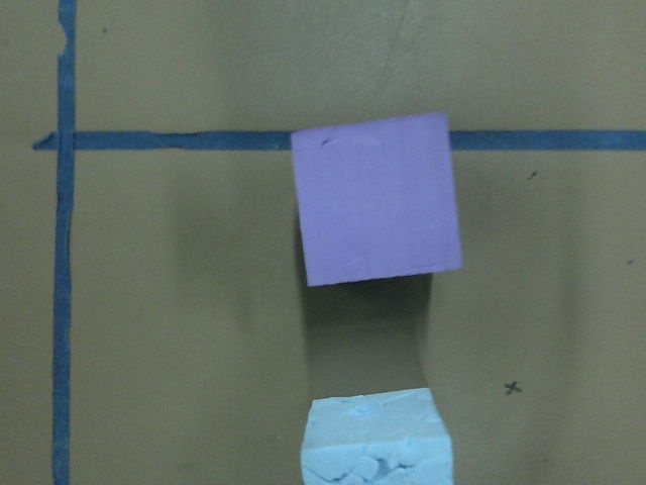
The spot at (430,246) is 6.0 cm above the table.
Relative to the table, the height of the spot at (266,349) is 0.0 cm.
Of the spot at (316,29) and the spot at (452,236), the spot at (452,236) is higher.
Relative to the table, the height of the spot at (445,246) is 6.0 cm.
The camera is 23.9 cm above the table.
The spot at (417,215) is 6.0 cm above the table.
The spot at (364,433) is 4.8 cm above the table.
